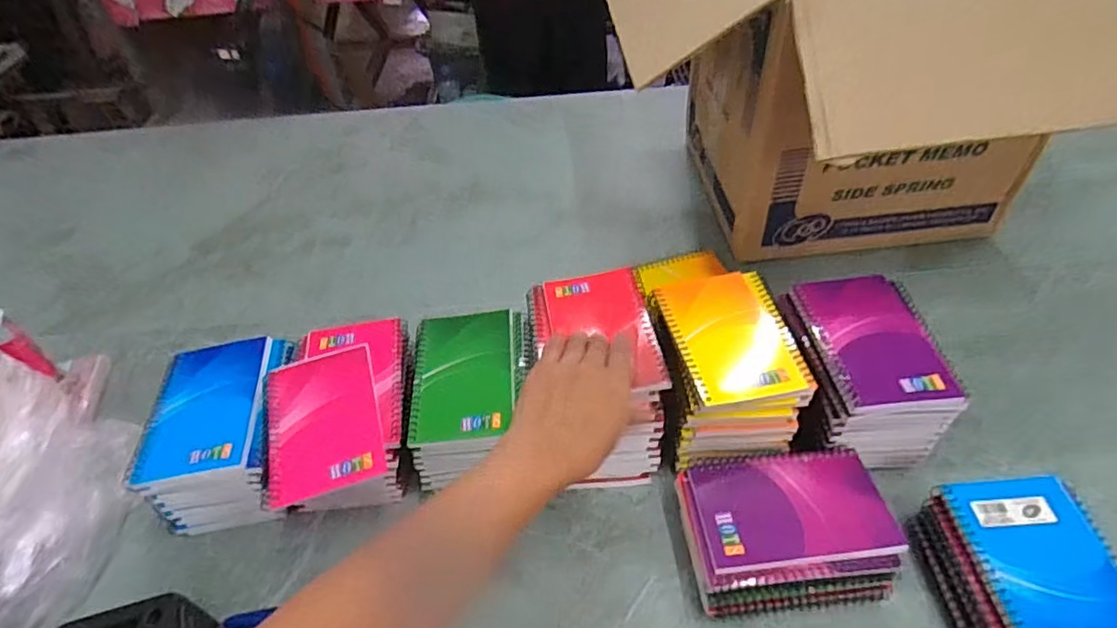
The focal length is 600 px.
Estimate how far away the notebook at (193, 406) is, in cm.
49.4
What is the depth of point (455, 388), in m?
0.493
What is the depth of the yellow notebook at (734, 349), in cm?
48.7
